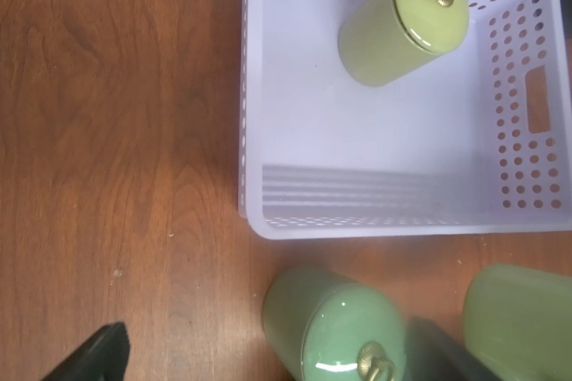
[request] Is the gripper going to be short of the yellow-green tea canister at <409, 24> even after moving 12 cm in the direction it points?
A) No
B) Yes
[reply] B)
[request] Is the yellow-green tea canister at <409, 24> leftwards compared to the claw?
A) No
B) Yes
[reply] A)
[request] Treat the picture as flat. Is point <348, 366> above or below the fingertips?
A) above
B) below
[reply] B)
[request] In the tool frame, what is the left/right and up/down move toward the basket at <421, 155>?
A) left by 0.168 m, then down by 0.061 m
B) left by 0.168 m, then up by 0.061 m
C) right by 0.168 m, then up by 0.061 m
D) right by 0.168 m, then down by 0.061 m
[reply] D)
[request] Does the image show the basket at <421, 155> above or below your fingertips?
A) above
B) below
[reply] A)
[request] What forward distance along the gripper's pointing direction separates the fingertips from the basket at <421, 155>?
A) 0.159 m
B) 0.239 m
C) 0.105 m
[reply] B)
